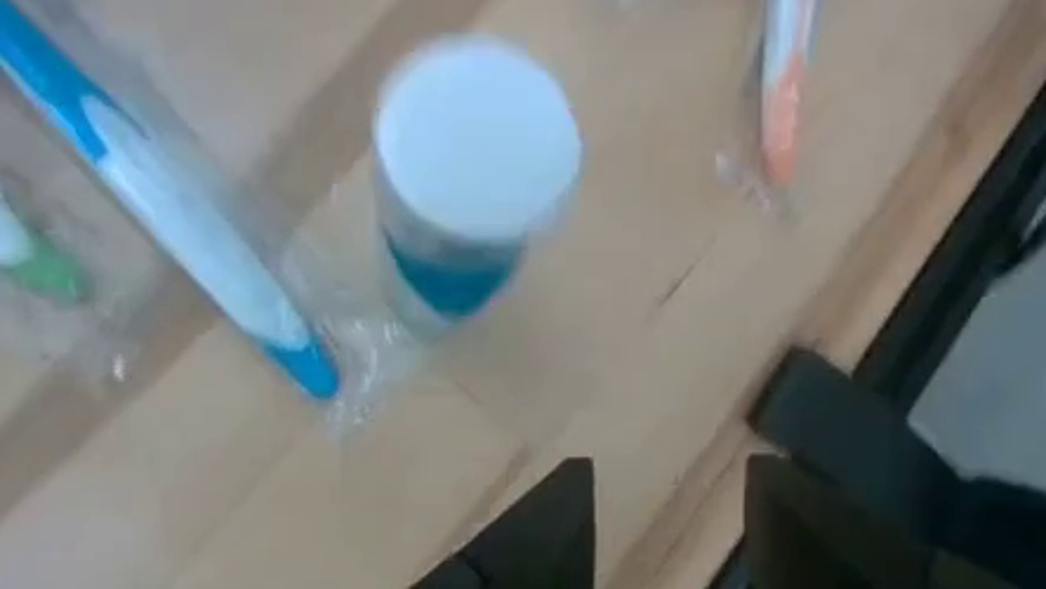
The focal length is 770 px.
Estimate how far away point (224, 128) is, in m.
0.156
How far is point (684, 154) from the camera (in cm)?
18.7
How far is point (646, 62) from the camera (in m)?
0.184
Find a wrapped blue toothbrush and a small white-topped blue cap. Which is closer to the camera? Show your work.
Wrapped blue toothbrush: pixel (156, 182), depth ≈ 14.6 cm
Small white-topped blue cap: pixel (467, 156), depth ≈ 8.2 cm
Comparison: 8.2 < 14.6
Closer: small white-topped blue cap
